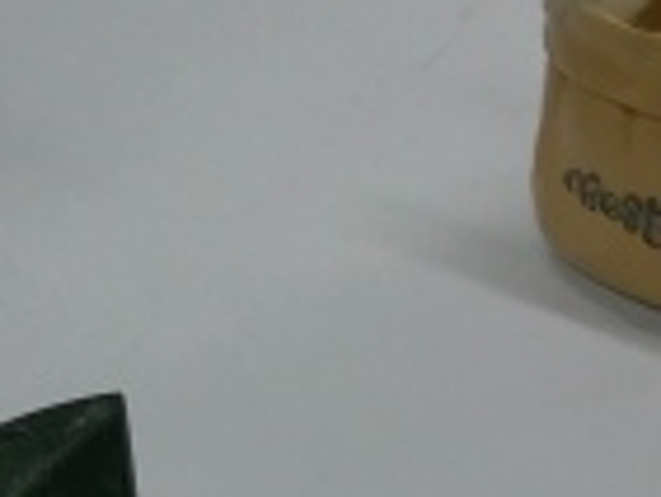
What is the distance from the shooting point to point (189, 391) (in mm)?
266

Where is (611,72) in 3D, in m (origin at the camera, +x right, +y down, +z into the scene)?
(0.062, -0.038, 0.221)

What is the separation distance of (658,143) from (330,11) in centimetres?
24.0

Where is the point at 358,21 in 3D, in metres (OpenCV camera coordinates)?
(0.013, -0.090, 0.426)

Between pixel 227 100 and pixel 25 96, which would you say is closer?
pixel 227 100

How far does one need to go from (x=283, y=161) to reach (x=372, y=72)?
0.203 feet

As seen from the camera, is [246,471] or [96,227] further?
[96,227]

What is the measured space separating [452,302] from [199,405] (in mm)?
71

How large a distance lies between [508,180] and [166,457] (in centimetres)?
13.5

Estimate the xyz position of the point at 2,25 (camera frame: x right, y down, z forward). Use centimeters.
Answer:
(-13.8, -9.4, 48.5)

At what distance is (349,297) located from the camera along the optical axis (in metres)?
0.285

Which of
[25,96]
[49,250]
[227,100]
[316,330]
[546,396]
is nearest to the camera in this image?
[546,396]

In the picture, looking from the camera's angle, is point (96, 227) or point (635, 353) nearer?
point (635, 353)

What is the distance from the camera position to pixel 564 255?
0.887 ft

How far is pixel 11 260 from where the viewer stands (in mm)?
332

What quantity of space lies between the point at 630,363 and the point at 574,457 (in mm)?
33

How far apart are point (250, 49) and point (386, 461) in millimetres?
231

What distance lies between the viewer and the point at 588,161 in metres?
0.241

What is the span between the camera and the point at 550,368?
24.6 centimetres

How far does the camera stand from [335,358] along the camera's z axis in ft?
0.869

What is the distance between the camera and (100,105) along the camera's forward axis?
407mm

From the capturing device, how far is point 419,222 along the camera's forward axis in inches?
12.08

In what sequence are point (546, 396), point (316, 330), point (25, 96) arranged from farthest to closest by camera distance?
point (25, 96)
point (316, 330)
point (546, 396)
